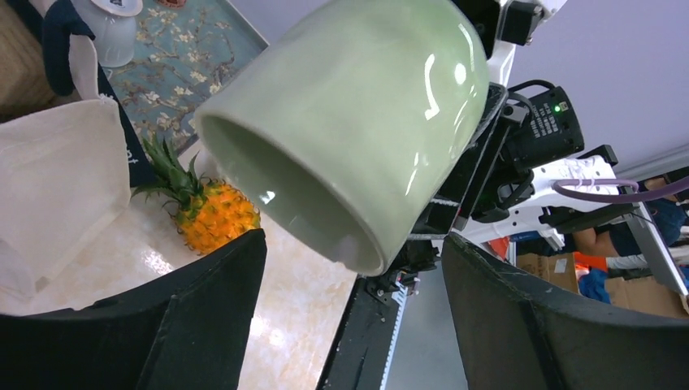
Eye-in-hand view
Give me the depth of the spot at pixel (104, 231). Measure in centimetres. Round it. 44 cm
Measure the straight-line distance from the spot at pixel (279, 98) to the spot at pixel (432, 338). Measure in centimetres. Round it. 80 cm
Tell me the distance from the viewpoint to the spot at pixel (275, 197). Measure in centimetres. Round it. 15 cm
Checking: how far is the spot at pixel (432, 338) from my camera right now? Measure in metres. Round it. 0.79 m
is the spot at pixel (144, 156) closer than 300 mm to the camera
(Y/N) N
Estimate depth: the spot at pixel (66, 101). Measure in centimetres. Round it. 30 cm
